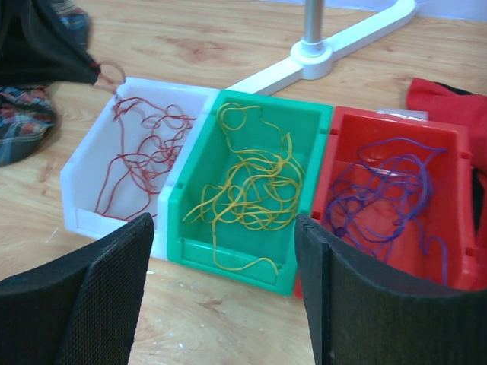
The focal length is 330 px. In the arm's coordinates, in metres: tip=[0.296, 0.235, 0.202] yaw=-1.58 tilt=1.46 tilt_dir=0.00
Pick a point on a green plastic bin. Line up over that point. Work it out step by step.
Green plastic bin: pixel (301, 118)
Where the gripper would land: (255, 313)
Offset right in the image ≈ 0.057 m
Offset up in the image ≈ 0.172 m
Image right, in the arm's axes = (cos(yaw), sin(yaw)) = (cos(-1.58), sin(-1.58)) = (-0.009, -1.000)
Image up, in the arm's axes = (-sin(yaw), cos(yaw)) = (1.000, -0.009)
Move = offset right * image right + offset up * image up = 0.057 * (-0.009, -1.000) + 0.172 * (1.000, -0.009) = (0.171, -0.059) m
Target = tip + move = (0.296, 0.235) + (0.171, -0.059) = (0.467, 0.176) m
Distance to move = sqrt(0.171^2 + (-0.059)^2) = 0.181 m
Lined up before moving (within 0.02 m)? 0.181 >= 0.02, so no
